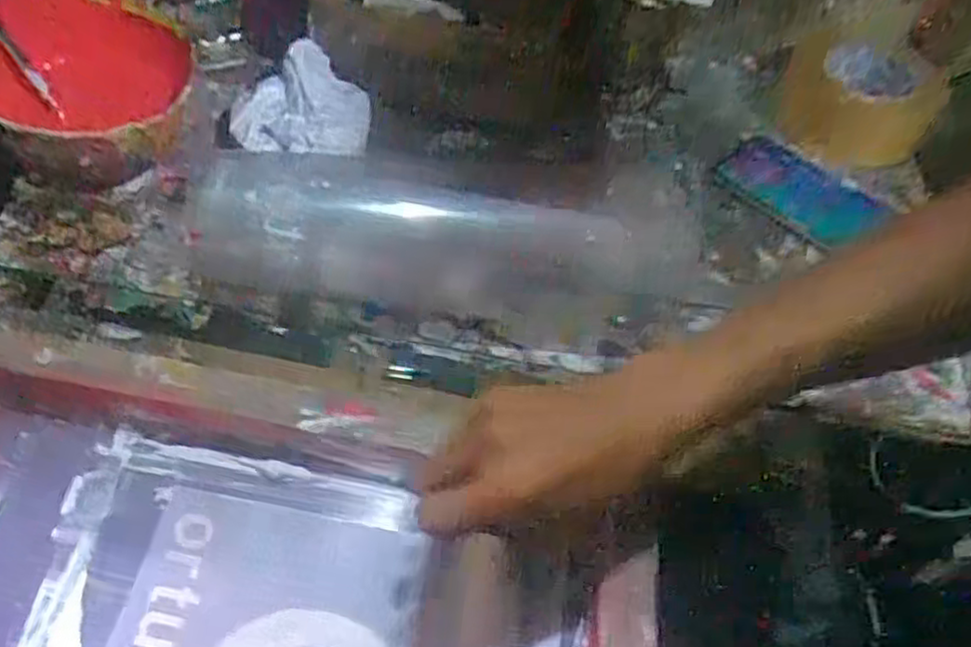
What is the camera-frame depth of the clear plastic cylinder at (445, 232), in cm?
51.7
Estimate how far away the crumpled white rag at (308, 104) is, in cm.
58.3
